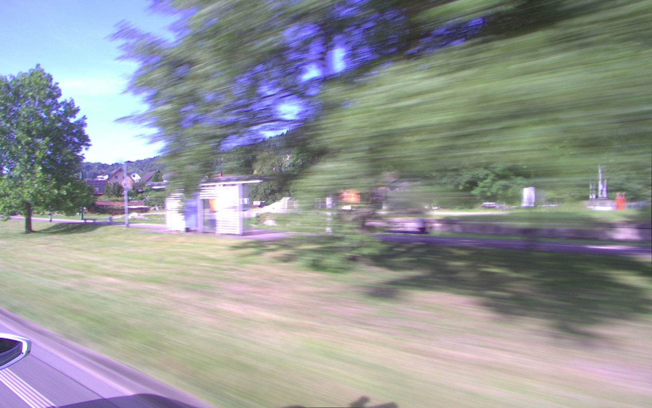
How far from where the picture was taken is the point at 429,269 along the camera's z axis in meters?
9.02

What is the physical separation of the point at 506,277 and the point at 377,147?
526 centimetres

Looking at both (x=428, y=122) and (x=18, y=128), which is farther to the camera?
(x=18, y=128)

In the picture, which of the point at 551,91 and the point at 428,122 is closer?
the point at 551,91

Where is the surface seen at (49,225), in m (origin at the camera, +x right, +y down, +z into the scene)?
(-25.00, 1.32, 30.13)

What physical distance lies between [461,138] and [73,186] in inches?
1188

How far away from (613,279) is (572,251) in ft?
9.98

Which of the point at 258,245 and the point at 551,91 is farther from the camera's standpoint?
the point at 258,245

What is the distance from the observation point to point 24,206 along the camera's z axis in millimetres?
22586

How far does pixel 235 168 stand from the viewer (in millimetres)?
6398

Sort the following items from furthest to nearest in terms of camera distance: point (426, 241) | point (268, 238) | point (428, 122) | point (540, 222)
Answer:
point (268, 238), point (426, 241), point (428, 122), point (540, 222)

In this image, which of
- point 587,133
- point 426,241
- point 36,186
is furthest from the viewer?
point 36,186

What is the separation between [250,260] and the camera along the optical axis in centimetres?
1038

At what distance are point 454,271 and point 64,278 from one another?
921 centimetres

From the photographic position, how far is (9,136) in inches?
905

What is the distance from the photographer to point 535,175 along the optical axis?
2.18 m

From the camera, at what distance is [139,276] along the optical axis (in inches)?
303

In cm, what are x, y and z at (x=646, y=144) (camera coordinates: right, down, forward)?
(224, -44, 233)

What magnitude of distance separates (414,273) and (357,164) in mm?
4817

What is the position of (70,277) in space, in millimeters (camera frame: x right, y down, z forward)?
(-5722, 1447, 7465)

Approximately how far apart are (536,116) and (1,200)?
99.1 ft

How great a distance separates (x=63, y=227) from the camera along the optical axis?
28166 mm

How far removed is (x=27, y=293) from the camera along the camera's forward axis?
18.9 ft
